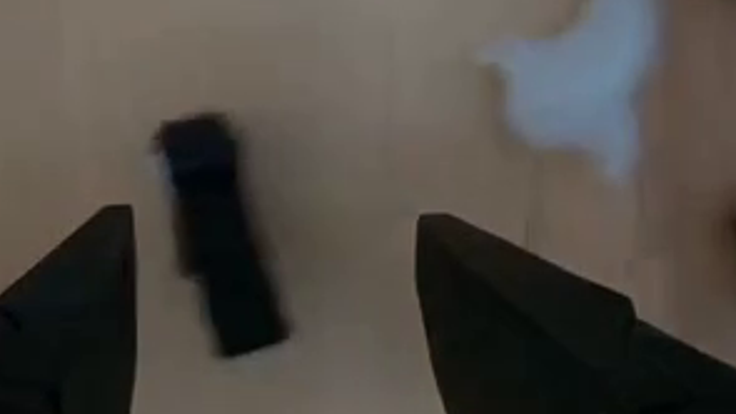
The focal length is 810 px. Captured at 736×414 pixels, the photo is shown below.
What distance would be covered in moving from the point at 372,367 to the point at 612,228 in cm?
4.2

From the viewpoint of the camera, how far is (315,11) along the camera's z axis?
0.391 ft

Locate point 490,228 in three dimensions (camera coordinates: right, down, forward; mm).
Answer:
(18, 3, 128)

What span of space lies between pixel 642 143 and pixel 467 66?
2.9 centimetres

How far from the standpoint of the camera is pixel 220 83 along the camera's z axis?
0.389ft

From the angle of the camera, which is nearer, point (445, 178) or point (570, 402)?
point (570, 402)

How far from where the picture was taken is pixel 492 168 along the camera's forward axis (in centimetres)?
12.6

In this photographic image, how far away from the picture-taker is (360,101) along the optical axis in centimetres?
12.2

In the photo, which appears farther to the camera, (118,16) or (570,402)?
(118,16)

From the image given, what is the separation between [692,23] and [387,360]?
0.225 feet

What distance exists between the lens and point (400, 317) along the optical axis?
12.8cm

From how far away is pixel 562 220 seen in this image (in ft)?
0.42

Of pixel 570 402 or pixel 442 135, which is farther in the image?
pixel 442 135

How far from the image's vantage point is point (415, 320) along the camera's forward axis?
12.8 centimetres

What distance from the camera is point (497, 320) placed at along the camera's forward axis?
89mm

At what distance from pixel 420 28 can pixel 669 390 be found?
68 mm

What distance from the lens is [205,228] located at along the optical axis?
0.11 metres

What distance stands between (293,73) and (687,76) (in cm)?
6.0

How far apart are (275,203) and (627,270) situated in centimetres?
5.4

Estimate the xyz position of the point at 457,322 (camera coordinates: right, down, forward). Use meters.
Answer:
(0.010, 0.013, 0.098)

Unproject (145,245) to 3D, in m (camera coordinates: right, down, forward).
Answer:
(-0.034, 0.006, 0.120)
